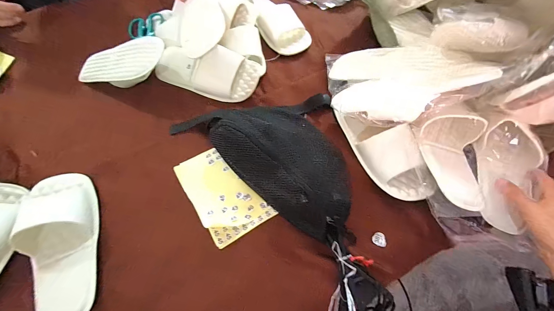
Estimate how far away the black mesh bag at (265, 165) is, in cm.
42.3
